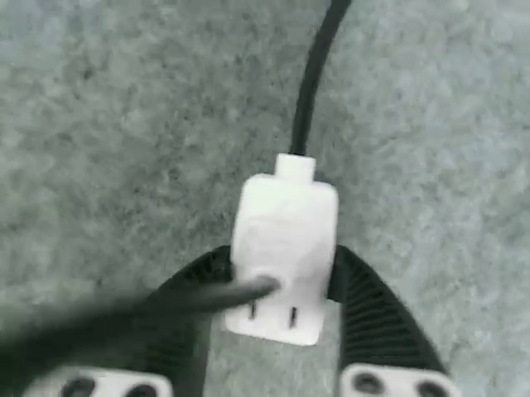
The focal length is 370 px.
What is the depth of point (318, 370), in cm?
14.4
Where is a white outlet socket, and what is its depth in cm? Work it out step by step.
Location: (286, 219)
Opposite edges: (267, 338), (298, 155)
Apparent size = √((298 − 267)² + (338 − 155)²) = 186 px
Physical size ≈ 5.8 cm
Distance from the camera = focal length × physical size / apparent size = 370 × 5.8 / 186 = 11.5 cm
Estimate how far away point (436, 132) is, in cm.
13.9
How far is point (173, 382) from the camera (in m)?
0.08
